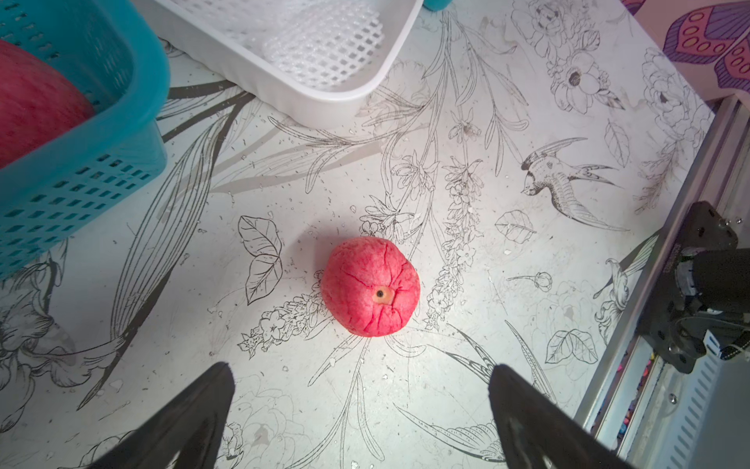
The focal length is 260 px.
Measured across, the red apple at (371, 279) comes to 61mm.
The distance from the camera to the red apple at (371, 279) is 166mm.
